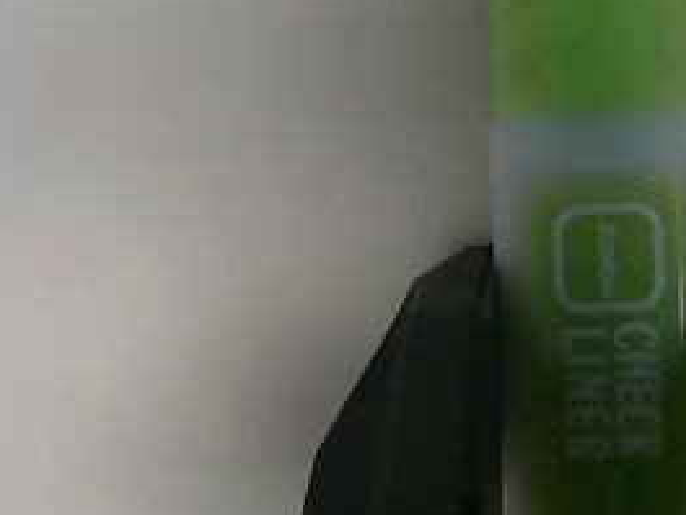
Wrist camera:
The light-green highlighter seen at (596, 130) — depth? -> 10.6 cm
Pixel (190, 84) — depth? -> 13.6 cm
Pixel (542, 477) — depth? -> 10.8 cm
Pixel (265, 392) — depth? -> 13.3 cm
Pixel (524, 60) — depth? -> 10.8 cm
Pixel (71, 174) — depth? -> 14.0 cm
